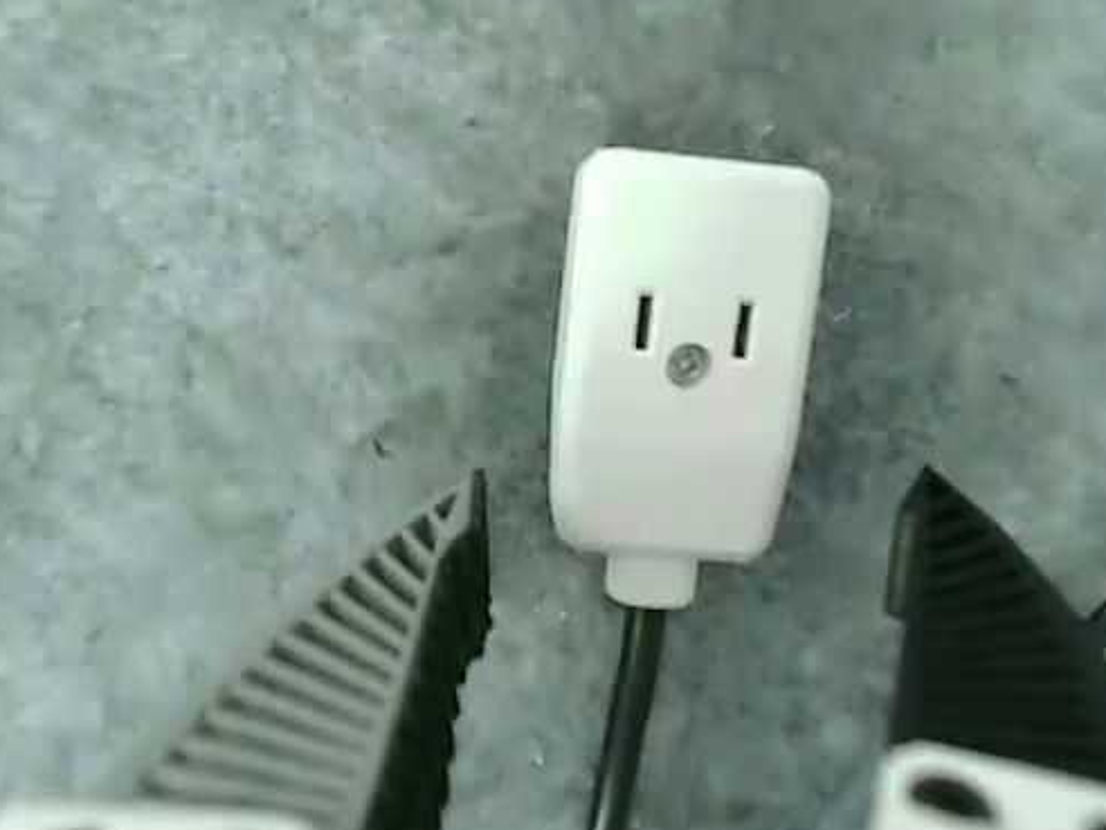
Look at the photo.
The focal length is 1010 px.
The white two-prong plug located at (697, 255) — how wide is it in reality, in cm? 3.1
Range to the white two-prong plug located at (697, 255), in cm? 12.4
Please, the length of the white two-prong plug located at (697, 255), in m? 0.057
